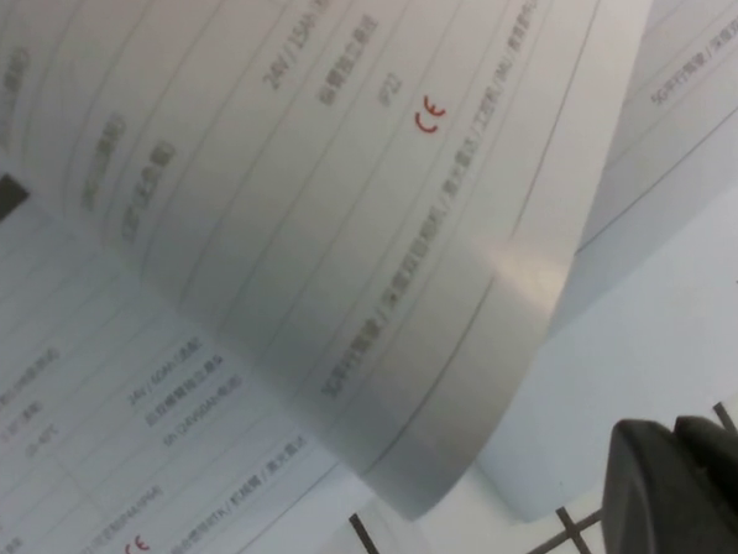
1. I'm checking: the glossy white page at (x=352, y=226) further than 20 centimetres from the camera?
No.
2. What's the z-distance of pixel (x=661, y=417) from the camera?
Somewhere near 23.9 centimetres.
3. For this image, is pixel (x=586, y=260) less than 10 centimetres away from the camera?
No.
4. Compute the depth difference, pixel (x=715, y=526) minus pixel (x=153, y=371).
-12.8 centimetres.
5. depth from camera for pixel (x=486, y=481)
Around 24.2 centimetres.
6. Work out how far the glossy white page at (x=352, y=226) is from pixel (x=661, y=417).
15.7 centimetres or so.
